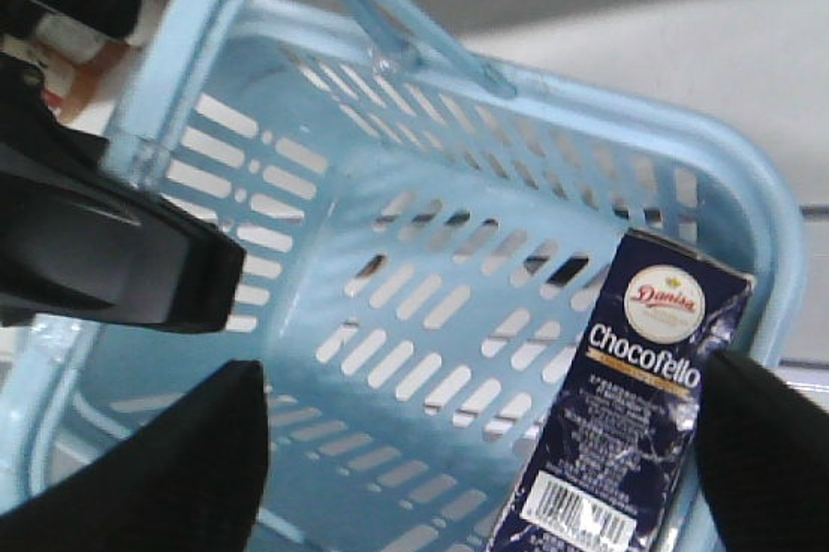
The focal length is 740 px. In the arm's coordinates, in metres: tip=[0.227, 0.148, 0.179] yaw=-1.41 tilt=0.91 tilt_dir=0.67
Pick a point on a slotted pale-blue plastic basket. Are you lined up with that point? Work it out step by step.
Slotted pale-blue plastic basket: at (430, 198)
Spot straight below the gripper: (684, 466)
Error right in the image ≈ -0.158 m
Error up in the image ≈ 0.158 m
Image right, in the arm's axes = (cos(yaw), sin(yaw)) = (cos(-1.41), sin(-1.41)) = (0.160, -0.987)
Image up, in the arm's axes = (-sin(yaw), cos(yaw)) = (0.987, 0.160)
Move = error right · image right + error up · image up = -0.158 · (0.160, -0.987) + 0.158 · (0.987, 0.160) = (0.131, 0.181) m
New position = tip + move = (0.227, 0.148) + (0.131, 0.181) = (0.358, 0.329) m
Length of the move = √(0.131² + 0.181²) = 0.223 m
Lined up (within 0.02 m)? 0.223 ≥ 0.02, so no
